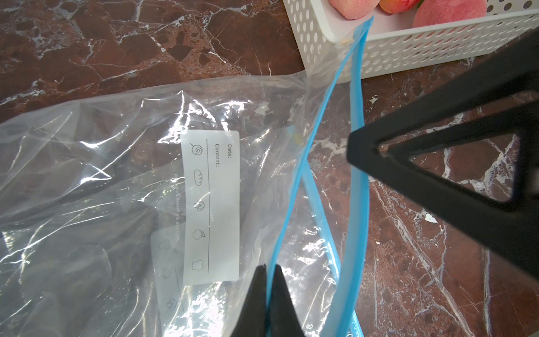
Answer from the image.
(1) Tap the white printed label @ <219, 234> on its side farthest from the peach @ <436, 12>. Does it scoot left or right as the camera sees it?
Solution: right
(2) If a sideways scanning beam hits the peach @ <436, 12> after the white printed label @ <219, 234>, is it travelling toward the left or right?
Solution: right
